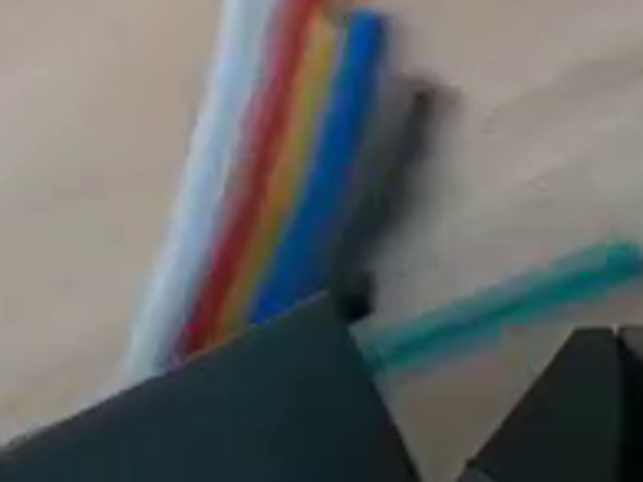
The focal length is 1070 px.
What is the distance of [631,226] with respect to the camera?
13.4cm

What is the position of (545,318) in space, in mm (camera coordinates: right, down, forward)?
(30, 10, 142)

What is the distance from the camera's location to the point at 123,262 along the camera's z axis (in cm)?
18.0

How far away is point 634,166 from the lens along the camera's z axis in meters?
0.133

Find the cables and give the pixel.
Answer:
(272, 127)

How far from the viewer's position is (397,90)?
0.495 feet

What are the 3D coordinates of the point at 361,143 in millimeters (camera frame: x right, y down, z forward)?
(6, -14, 155)

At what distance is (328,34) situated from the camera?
0.506 feet

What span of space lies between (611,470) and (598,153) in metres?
0.074

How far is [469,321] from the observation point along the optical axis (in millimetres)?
148

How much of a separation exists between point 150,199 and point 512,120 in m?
0.063

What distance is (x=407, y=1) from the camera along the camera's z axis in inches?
5.85

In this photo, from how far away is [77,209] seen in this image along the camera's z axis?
0.184 metres
